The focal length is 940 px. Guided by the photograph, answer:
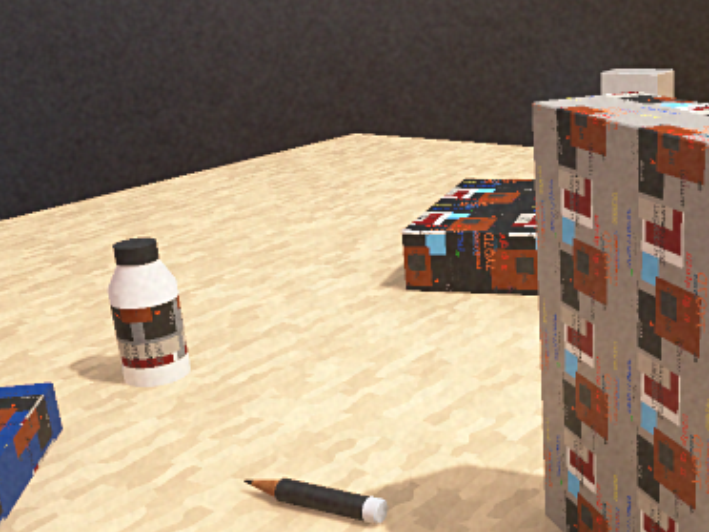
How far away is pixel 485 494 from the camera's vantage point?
527mm

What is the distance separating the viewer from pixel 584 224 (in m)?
0.405

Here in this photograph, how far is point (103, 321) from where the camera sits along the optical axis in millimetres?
881

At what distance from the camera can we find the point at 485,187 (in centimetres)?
100.3

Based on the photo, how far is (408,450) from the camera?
587mm

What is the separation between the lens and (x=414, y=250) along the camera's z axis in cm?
86.7

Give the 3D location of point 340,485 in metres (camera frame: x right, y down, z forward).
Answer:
(-0.007, 0.129, 0.558)

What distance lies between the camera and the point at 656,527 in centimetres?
38.6

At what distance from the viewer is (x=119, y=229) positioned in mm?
1201
